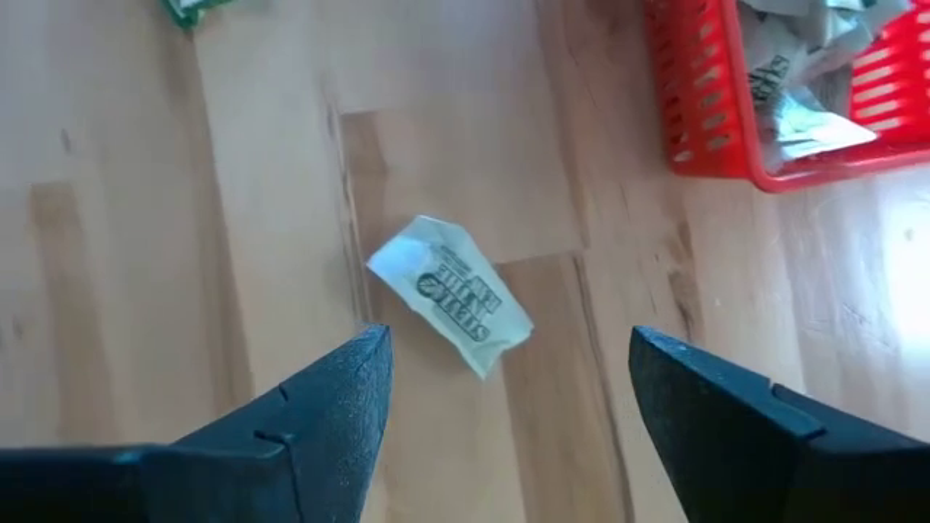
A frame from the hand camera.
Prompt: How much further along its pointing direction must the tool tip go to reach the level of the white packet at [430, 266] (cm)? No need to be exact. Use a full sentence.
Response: Projected onto the approach axis, the distance from the fingertips to the white packet at [430, 266] comes to 6 cm.

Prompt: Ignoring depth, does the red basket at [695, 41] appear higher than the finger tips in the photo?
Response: Yes.

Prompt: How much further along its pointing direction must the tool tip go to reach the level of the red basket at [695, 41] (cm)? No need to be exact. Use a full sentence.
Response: Projected onto the approach axis, the distance from the fingertips to the red basket at [695, 41] comes to 8 cm.

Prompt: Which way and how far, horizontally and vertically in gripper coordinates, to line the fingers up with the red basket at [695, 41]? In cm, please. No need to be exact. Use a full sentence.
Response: The in-plane displacement from the gripper axis to the red basket at [695, 41] amounts to 6 cm to the right and 7 cm up.

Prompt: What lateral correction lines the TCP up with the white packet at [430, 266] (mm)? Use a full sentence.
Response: Taken left-right from the claw, the white packet at [430, 266] is located 25 mm to the left.

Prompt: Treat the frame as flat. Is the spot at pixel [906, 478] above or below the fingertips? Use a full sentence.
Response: The spot at pixel [906, 478] appears below the fingertips in the frame.

